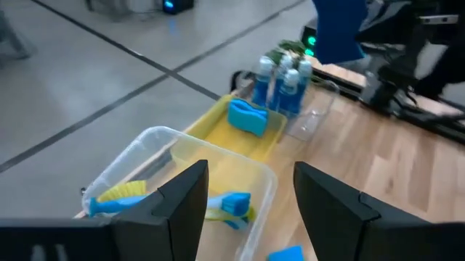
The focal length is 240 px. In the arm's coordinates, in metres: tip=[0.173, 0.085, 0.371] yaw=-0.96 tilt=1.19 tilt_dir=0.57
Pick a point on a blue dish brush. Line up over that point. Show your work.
Blue dish brush: pixel (231, 202)
Where the gripper would land: below the picture
Error right in the picture ≈ 0.012 m
Error up in the picture ≈ 0.148 m
Picture right, in the arm's axes = (cos(yaw), sin(yaw)) = (cos(-0.96), sin(-0.96)) = (0.574, -0.819)
Picture up, in the arm's axes = (-sin(yaw), cos(yaw)) = (0.819, 0.574)
Move = error right × picture right + error up × picture up = 0.012 × (0.574, -0.819) + 0.148 × (0.819, 0.574) = (0.128, 0.075) m
Goal = tip + move = (0.173, 0.085) + (0.128, 0.075) = (0.301, 0.160) m
Distance to move = √(0.128² + 0.075²) = 0.148 m
Lined up before the move (within 0.02 m)? 0.148 ≥ 0.02, so no
